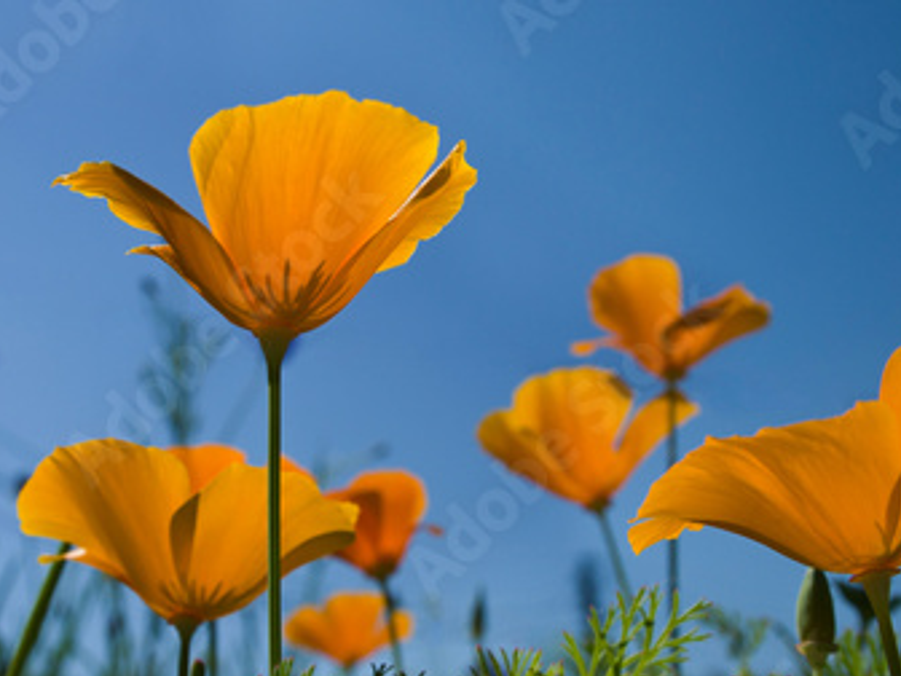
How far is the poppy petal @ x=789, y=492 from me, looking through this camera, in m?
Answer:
0.219 meters
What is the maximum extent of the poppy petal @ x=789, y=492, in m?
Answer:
0.039 meters
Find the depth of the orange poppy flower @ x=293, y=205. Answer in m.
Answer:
0.232 meters
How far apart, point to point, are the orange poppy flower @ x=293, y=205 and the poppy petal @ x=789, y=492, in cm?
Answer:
9.1 centimeters
